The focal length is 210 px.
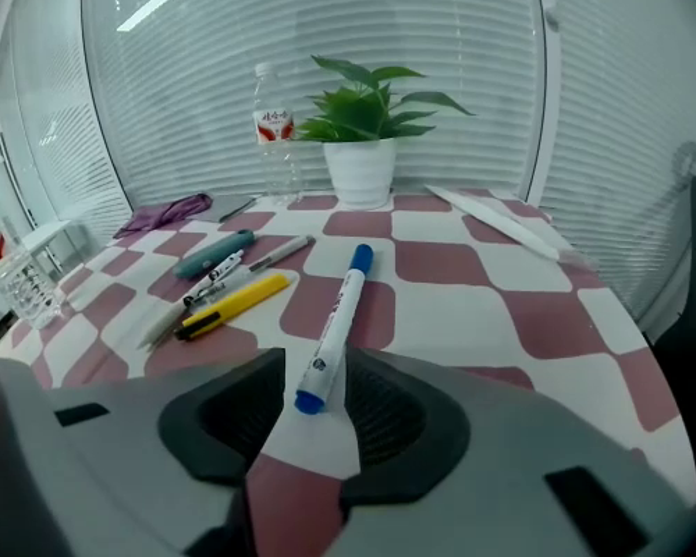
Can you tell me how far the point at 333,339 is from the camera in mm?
132

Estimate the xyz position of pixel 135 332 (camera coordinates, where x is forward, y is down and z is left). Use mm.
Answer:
(137, 59, 191)

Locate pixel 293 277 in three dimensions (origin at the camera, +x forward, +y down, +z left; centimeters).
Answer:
(19.4, 0.0, 5.1)

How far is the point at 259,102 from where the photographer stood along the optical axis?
0.221 metres

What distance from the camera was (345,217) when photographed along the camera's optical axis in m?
0.282

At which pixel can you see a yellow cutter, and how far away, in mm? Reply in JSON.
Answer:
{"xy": [235, 302], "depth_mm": 157}

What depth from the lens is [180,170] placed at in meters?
0.393

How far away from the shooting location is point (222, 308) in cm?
15.0

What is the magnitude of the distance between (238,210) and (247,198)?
0.178ft

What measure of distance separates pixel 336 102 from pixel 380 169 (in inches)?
3.99

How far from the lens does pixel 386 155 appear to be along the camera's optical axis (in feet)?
0.783

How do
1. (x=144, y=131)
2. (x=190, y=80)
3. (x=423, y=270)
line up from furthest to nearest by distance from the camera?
1. (x=144, y=131)
2. (x=190, y=80)
3. (x=423, y=270)

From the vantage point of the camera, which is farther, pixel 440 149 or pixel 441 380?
pixel 440 149

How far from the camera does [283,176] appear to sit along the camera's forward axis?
300mm

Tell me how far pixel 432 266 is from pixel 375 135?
0.156 m

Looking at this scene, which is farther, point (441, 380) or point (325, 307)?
point (325, 307)

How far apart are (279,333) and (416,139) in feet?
1.254

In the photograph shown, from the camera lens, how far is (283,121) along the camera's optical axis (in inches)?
9.63

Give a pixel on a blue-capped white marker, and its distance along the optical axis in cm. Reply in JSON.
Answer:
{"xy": [336, 326], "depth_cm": 13.7}
